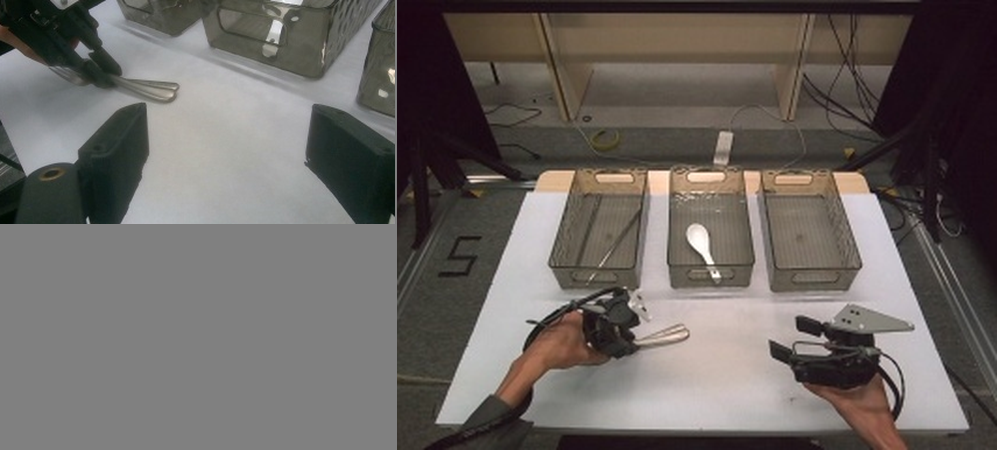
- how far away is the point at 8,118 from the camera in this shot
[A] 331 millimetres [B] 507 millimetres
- [A]
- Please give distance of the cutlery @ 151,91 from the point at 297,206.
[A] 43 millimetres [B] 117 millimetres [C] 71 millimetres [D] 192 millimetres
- [D]
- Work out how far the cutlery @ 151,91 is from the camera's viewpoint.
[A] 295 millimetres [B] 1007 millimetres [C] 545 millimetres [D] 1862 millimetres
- [A]
